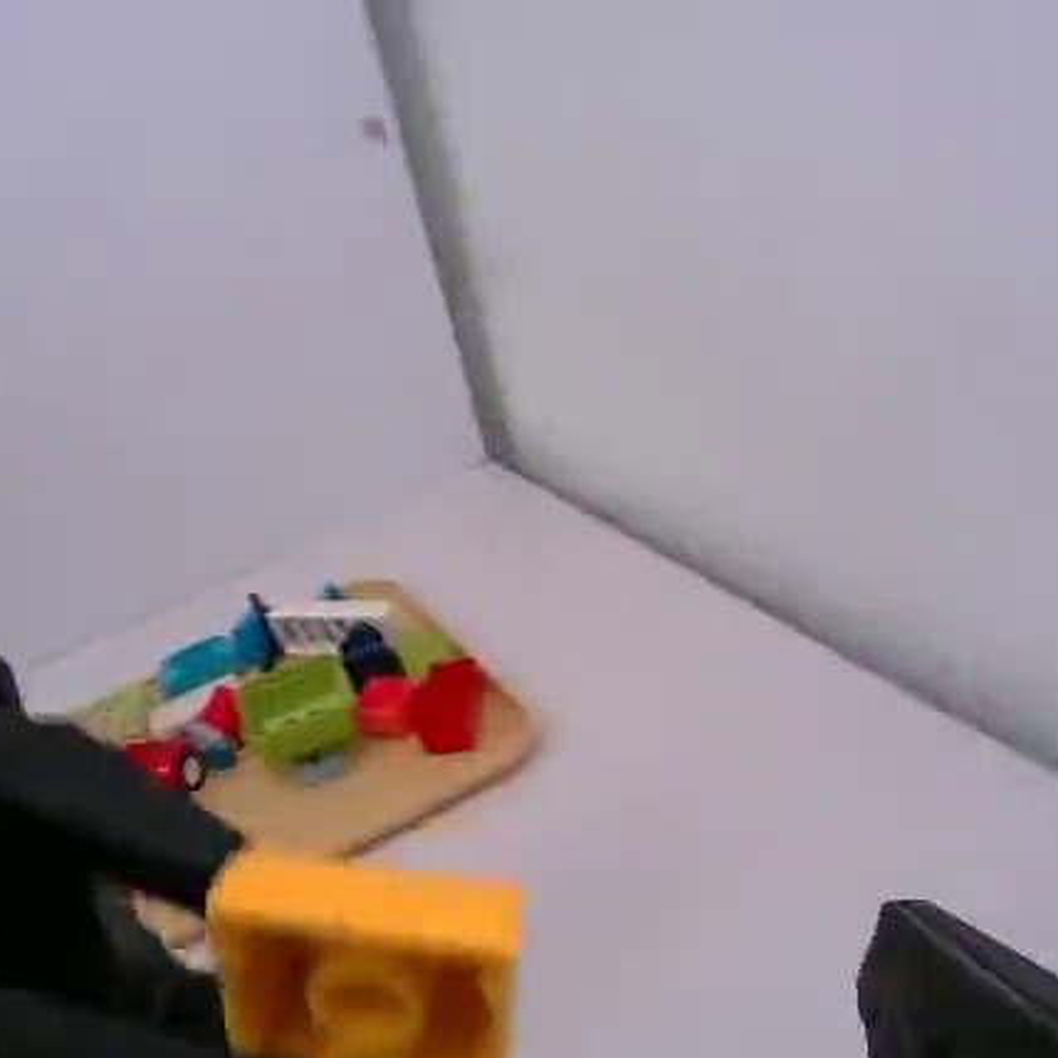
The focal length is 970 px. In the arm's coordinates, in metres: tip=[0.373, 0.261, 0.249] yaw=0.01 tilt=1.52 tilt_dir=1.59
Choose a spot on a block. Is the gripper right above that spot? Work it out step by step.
Block: at (369, 992)
Where the gripper would land: (458, 1024)
Offset right in the image ≈ -0.010 m
Offset up in the image ≈ 0.006 m
Image right, in the arm's axes = (cos(yaw), sin(yaw)) = (cos(0.01), sin(0.01)) = (1.000, 0.010)
Image up, in the arm's axes = (-sin(yaw), cos(yaw)) = (-0.010, 1.000)
Move = offset right × image right + offset up × image up = -0.010 × (1.000, 0.010) + 0.006 × (-0.010, 1.000) = (-0.010, 0.006) m
New position = tip + move = (0.373, 0.261) + (-0.010, 0.006) = (0.363, 0.267) m
Length of the move = √((-0.010)² + 0.006²) = 0.012 m
Lined up (within 0.02 m)? 0.012 < 0.02, so yes
